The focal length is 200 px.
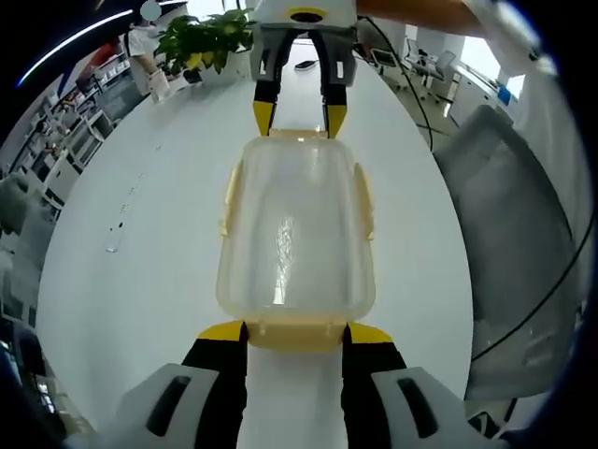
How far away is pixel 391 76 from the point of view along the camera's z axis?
92.70 inches

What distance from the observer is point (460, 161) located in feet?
0.77

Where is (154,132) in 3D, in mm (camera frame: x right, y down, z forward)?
(-418, -292, 418)

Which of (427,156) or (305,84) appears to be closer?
(427,156)

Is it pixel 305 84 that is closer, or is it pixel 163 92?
pixel 305 84

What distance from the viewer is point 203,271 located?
8.79 inches

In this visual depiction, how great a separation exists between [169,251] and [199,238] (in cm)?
5.3

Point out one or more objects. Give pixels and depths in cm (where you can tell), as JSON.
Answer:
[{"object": "white tabletop", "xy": [140, 234], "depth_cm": 25.6}, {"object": "clear plastic food container", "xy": [297, 229]}]

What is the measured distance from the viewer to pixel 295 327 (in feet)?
0.36

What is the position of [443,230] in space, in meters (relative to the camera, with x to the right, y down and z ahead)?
(0.213, -0.001, 0.229)

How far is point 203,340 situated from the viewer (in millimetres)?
78

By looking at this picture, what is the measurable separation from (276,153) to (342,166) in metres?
0.07

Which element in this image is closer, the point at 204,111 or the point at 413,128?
the point at 413,128

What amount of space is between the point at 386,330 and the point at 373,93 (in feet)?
1.87

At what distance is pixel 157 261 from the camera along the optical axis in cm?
23.2

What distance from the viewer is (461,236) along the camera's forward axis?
0.22 m

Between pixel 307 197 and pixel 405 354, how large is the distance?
199mm

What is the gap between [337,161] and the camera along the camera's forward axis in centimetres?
18.4
